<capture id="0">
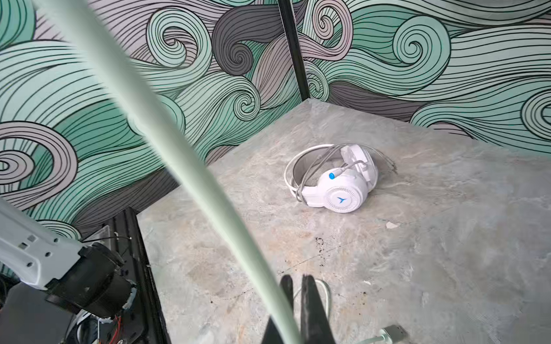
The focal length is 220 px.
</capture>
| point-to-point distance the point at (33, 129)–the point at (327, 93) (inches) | 32.5 |
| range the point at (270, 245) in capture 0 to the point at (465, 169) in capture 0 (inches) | 17.2 |
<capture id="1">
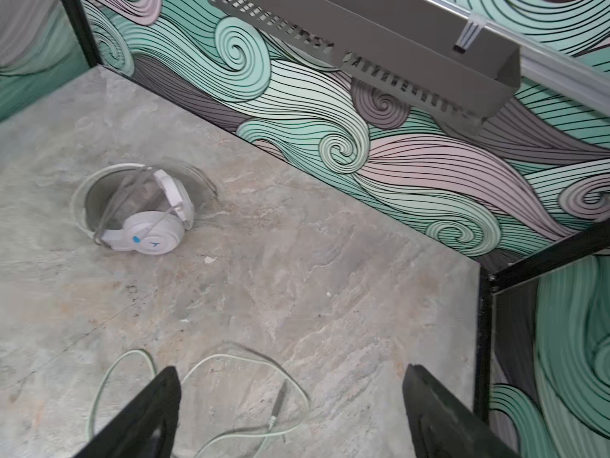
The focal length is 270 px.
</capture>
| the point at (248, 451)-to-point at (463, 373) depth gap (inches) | 5.4 |
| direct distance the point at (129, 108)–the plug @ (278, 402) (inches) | 28.5 |
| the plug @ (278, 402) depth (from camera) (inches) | 17.7 |
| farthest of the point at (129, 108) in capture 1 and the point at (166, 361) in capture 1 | point at (129, 108) in capture 1 |
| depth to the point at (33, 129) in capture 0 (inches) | 22.1 |
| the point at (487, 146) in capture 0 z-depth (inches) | 17.9 |
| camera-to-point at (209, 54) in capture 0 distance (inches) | 27.4 |
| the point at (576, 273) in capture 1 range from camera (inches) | 21.4 |
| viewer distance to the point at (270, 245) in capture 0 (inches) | 18.4 |
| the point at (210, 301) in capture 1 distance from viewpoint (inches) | 19.5 |
